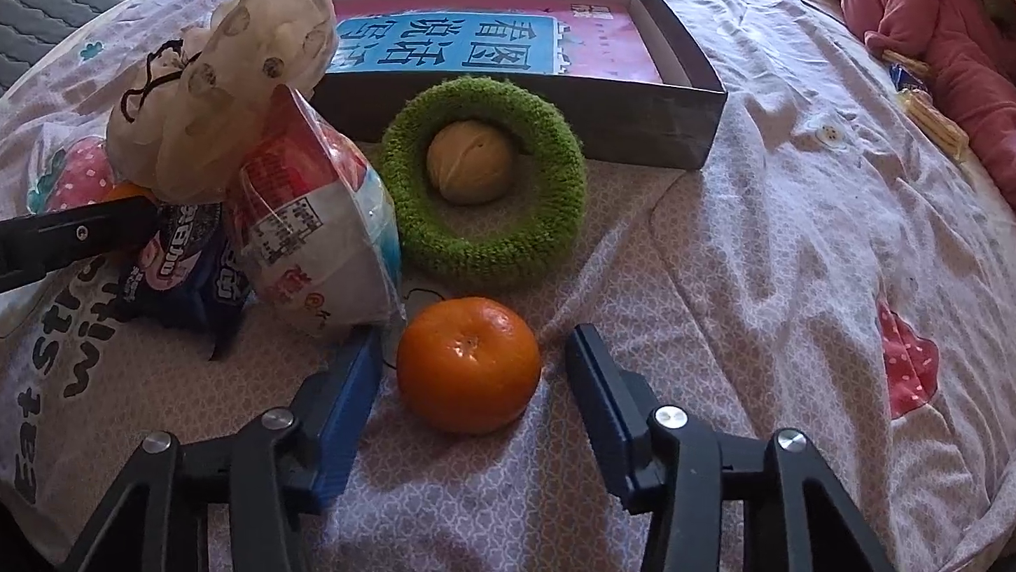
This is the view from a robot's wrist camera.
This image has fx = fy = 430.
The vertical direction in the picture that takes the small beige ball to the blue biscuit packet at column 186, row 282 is down.
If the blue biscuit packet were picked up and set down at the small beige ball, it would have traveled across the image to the right.
